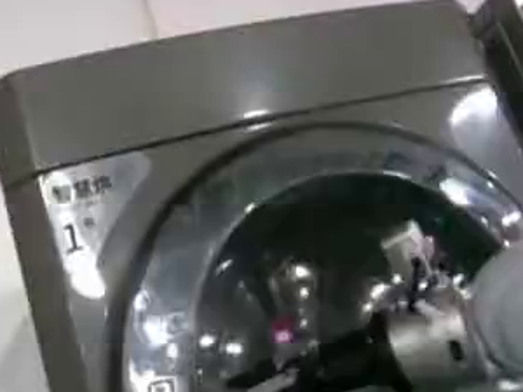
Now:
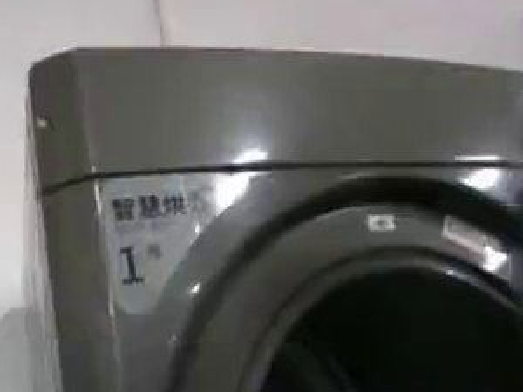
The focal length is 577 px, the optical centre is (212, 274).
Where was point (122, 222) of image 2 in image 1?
[63, 204]
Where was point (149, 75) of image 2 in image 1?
[72, 82]
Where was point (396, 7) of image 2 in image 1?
out of view
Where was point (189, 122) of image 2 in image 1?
[109, 114]
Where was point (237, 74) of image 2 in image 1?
[146, 64]
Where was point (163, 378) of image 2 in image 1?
[108, 320]
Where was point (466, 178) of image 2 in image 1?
[363, 114]
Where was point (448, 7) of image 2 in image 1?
out of view
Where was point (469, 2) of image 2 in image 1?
out of view
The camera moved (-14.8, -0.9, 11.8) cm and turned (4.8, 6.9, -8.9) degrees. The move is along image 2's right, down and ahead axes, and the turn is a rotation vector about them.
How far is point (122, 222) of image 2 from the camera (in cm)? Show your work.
Same point in image 1: (63, 204)
Lens distortion: small
Corrected for the turn = (63, 204) rotated by (-4.8, -6.9, 8.9) degrees = (-3, 222)
Shift in x = -3 - 122 = -125 px
Pixels from centre = -3 - 212 = -215 px
Depth = (focal length * move right - pixels from centre * move ahead) / shift = (577 * (-14.8) - (-215) * 11.8) / (-125) = (-8539.6 - (-2537)) / (-125) = -6002.6 / (-125) = 48.0 cm
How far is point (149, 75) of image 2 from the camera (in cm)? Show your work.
Same point in image 1: (72, 82)
Lens distortion: small
Corrected for the turn = (72, 82) rotated by (-4.8, -6.9, 8.9) degrees = (29, 104)
Shift in x = 29 - 149 = -120 px
Pixels from centre = 29 - 212 = -183 px
Depth = (focal length * move right - pixels from centre * move ahead) / shift = (577 * (-14.8) - (-183) * 11.8) / (-120) = (-8539.6 - (-2159.4)) / (-120) = -6380.2 / (-120) = 53.2 cm
